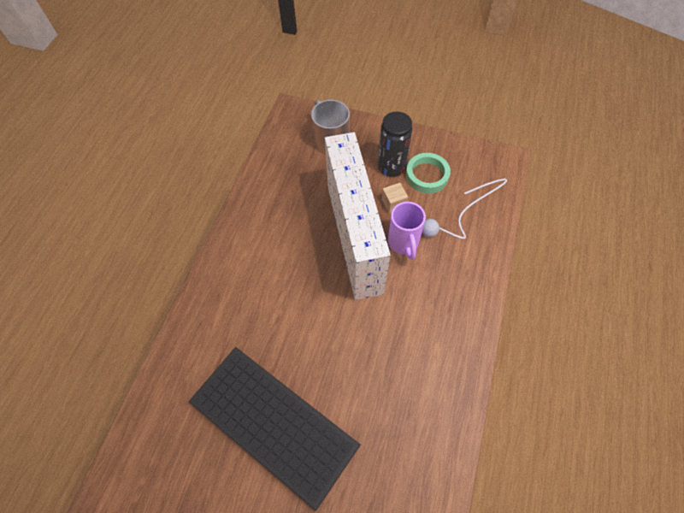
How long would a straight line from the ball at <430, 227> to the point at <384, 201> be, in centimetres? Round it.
Approximately 13 centimeters
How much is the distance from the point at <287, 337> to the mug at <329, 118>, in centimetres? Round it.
Approximately 55 centimeters
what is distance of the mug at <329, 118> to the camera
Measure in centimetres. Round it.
Approximately 116 centimeters
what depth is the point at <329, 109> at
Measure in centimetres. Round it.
Approximately 114 centimeters
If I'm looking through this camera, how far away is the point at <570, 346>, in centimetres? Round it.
Approximately 187 centimeters
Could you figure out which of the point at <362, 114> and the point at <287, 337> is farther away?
The point at <362, 114>
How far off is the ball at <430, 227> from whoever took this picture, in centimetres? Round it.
Approximately 102 centimeters
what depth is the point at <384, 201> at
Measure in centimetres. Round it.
Approximately 108 centimeters
